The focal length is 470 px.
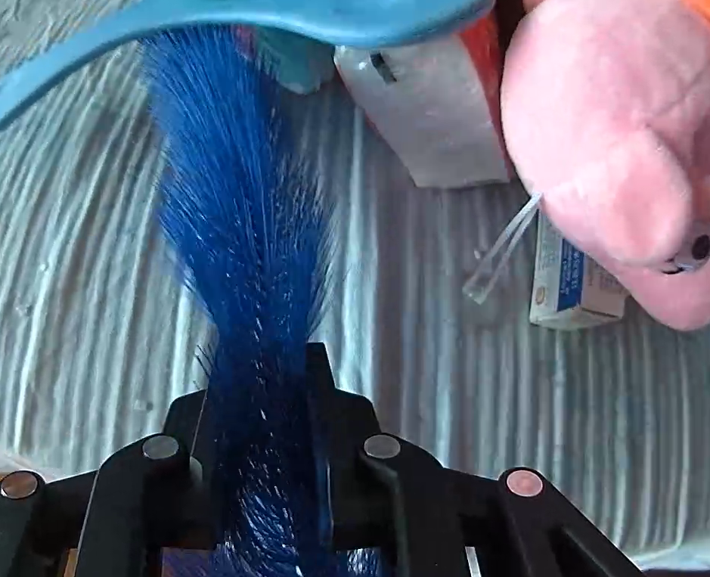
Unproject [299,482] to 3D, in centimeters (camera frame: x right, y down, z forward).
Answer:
(-1.0, 4.2, 9.4)

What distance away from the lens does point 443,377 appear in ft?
0.62

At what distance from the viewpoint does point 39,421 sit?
0.16m

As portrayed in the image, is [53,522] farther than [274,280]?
No

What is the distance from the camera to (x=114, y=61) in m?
0.25

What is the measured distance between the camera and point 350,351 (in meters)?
0.19

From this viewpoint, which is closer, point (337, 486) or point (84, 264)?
point (337, 486)

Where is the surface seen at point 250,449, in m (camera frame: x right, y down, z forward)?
(-0.021, 0.035, 0.095)

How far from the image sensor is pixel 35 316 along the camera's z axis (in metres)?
0.18

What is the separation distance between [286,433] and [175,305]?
115 mm

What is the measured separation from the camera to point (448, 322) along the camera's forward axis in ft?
0.65

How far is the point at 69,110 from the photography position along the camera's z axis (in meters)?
0.23

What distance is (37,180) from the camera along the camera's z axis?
0.687 ft

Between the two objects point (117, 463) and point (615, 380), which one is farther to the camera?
point (615, 380)

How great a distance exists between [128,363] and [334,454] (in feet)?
0.44

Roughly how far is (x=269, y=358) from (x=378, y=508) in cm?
4.7

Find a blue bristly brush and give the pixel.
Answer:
[243,203]

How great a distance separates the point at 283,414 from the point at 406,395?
9.2 cm
